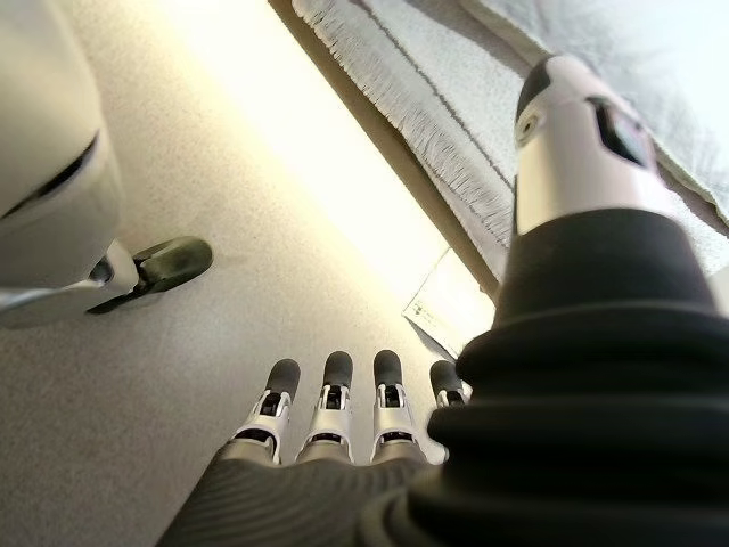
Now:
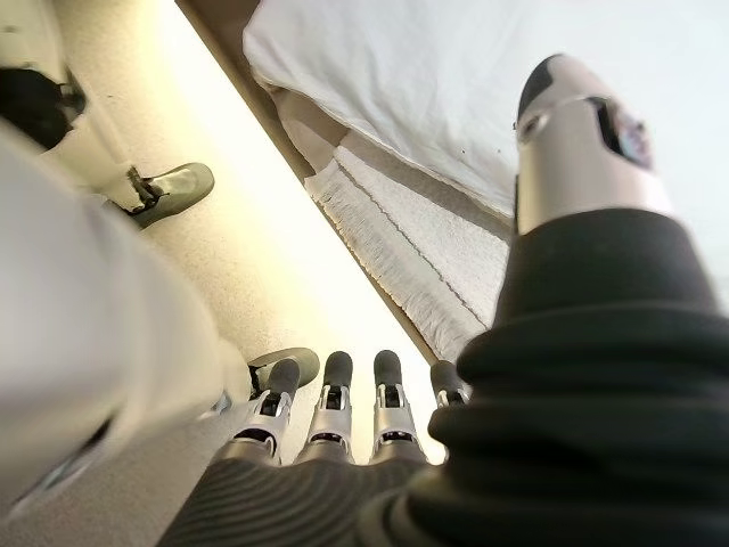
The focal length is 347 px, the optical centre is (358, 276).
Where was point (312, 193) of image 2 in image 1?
[302, 13]
